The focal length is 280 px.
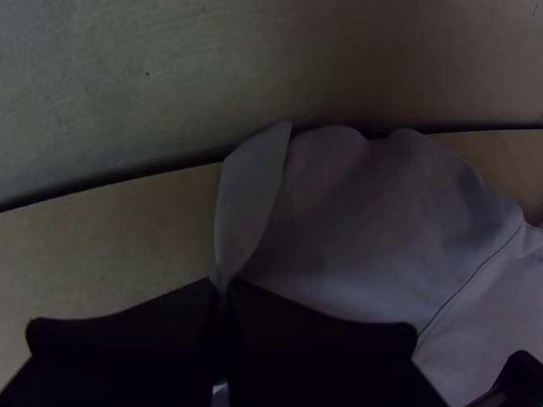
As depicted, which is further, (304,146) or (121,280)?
(304,146)

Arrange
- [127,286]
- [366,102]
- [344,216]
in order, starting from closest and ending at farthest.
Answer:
[127,286] → [344,216] → [366,102]

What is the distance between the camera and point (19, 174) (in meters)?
0.119

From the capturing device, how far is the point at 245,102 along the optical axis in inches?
5.34

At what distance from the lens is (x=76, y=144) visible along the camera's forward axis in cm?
12.0

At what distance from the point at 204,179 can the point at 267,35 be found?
76mm

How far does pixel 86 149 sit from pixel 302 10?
12.9cm

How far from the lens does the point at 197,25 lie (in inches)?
3.51

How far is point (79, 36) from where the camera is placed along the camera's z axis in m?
0.072

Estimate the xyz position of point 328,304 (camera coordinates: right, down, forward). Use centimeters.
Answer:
(2.8, 4.7, 12.3)

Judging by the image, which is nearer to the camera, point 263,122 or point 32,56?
point 32,56

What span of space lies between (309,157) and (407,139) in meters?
0.070

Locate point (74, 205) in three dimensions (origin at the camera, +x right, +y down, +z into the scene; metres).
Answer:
(-0.103, 0.001, 0.122)

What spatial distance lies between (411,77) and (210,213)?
0.142m

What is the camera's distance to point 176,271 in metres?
0.118

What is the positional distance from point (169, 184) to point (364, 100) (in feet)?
0.400

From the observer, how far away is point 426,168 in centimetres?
15.0

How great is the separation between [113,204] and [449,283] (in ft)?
0.629

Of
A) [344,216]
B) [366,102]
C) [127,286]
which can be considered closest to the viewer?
[127,286]

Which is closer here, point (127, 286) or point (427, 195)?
point (127, 286)

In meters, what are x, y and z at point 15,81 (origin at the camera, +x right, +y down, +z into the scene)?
(-0.104, -0.054, 0.072)

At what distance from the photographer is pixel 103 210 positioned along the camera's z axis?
123mm

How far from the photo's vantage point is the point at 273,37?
0.104 meters
